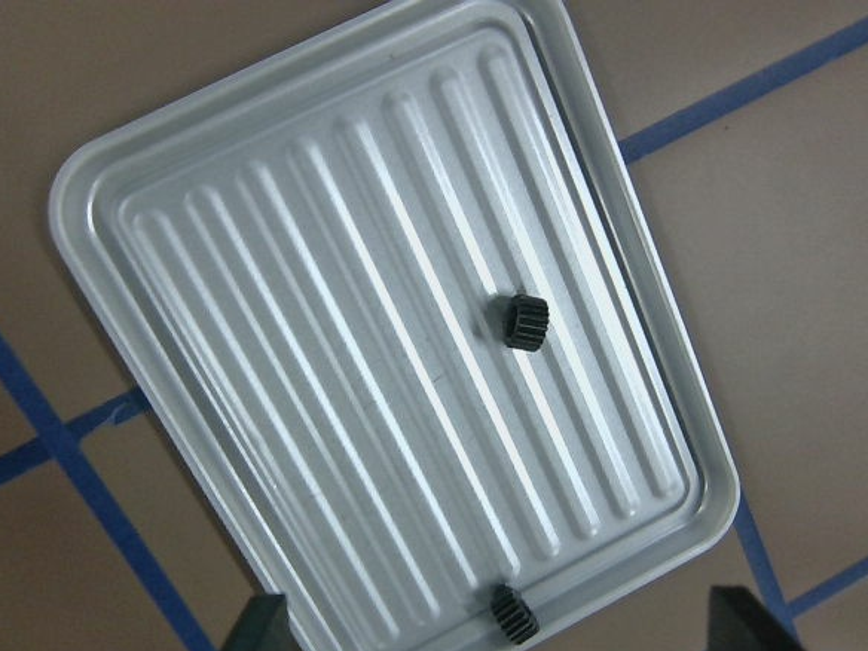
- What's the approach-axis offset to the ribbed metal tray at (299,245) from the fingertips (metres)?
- Looks like 0.116 metres.
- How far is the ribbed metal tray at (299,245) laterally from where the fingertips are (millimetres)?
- 67 millimetres left, more or less.
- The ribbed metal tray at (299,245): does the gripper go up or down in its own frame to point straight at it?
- You'd move up.
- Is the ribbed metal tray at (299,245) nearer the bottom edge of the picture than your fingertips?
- No.
